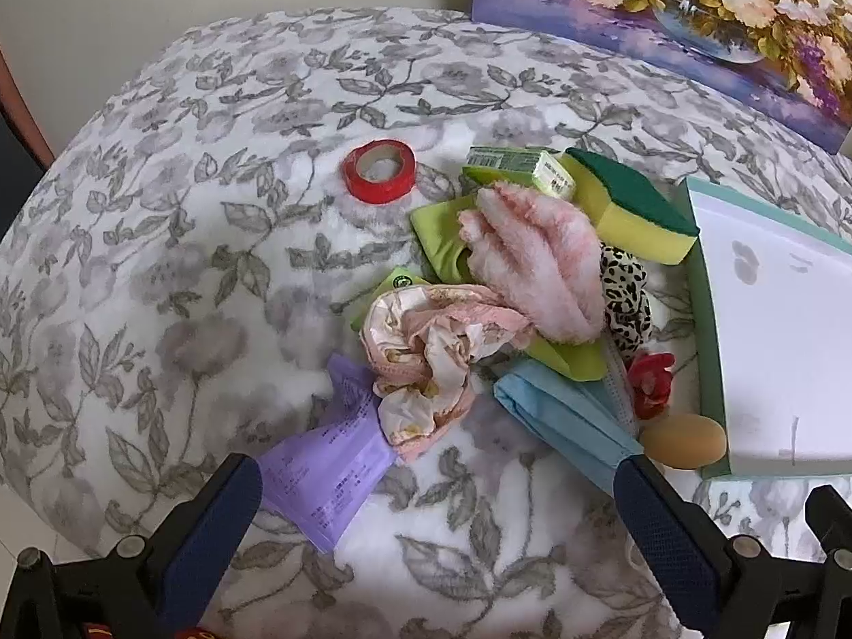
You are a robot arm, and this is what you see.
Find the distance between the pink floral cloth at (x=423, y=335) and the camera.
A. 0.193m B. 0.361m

A.

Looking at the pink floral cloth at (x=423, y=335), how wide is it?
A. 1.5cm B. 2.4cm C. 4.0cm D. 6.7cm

D.

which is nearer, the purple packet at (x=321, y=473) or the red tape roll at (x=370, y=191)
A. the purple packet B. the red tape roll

A.

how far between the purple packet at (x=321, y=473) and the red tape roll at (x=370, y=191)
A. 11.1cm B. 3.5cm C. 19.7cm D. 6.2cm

C.

